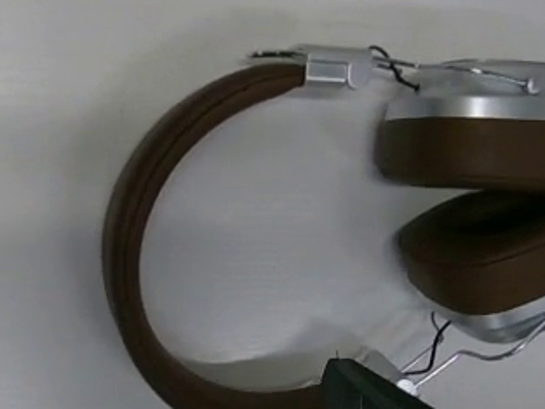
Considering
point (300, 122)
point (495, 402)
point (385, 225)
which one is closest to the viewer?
point (300, 122)

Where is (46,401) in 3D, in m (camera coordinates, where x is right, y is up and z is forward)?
(-0.094, -0.082, 0.270)

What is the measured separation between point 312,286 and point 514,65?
11.8 centimetres

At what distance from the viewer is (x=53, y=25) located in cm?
25.8

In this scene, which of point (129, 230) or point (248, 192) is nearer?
point (129, 230)

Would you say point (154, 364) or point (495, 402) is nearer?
point (154, 364)

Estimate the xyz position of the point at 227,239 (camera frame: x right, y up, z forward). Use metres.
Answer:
(-0.020, -0.015, 0.295)

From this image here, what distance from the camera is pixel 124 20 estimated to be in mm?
269

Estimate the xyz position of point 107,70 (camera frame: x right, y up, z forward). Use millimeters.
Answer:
(-65, 52, 268)

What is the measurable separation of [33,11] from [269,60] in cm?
9.6

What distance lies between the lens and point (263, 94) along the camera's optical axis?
10.44 inches

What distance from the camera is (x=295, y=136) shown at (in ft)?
0.995

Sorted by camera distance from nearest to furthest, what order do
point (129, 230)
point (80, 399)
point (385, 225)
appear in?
point (129, 230)
point (80, 399)
point (385, 225)

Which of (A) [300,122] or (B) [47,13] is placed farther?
(A) [300,122]

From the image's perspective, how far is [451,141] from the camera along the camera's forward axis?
265mm

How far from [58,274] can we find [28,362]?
0.129ft

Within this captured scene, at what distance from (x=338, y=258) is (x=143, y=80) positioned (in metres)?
0.118

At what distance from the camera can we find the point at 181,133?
0.836 ft

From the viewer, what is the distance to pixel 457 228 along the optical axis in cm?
29.5

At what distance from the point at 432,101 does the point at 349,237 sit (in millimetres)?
76

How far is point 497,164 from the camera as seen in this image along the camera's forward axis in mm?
263

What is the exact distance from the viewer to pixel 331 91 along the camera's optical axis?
308 mm

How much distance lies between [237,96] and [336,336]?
4.95 inches
